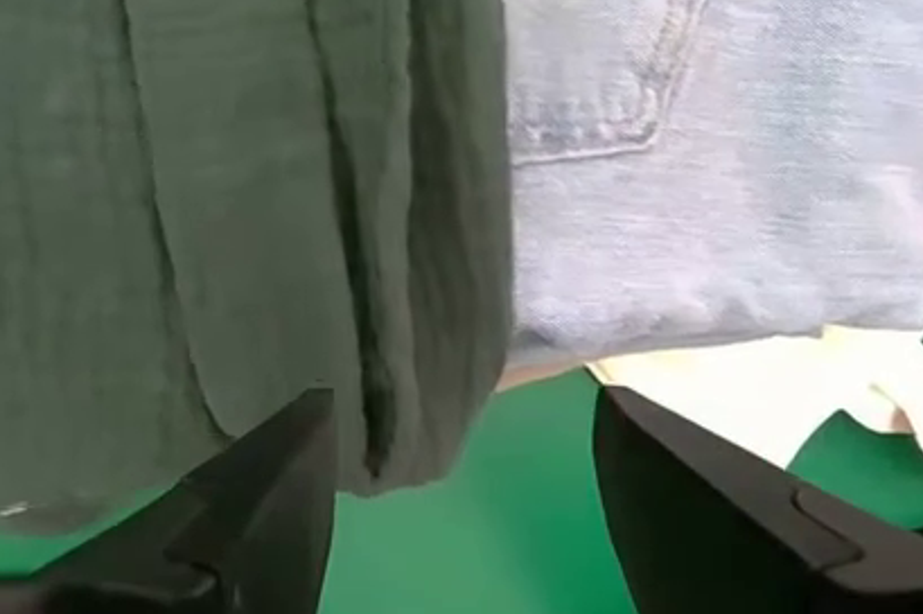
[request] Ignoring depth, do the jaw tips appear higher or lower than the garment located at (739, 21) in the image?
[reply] Lower.
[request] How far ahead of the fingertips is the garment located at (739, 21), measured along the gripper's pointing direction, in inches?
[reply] Roughly 5.0 in.
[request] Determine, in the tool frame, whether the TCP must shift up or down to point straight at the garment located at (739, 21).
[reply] Up.
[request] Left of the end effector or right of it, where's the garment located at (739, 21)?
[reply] Right.
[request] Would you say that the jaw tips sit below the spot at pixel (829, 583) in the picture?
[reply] No.
